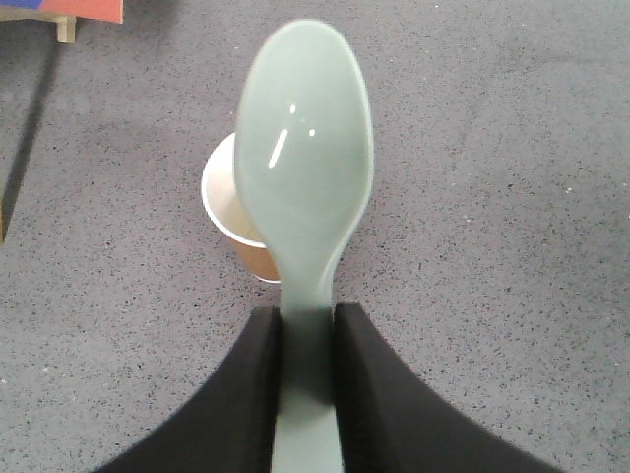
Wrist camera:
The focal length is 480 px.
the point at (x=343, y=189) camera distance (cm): 14.0
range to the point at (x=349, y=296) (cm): 41.0
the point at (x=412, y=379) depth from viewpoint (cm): 8.4
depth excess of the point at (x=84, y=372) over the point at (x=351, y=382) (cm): 29.4
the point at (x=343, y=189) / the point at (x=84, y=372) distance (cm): 33.3
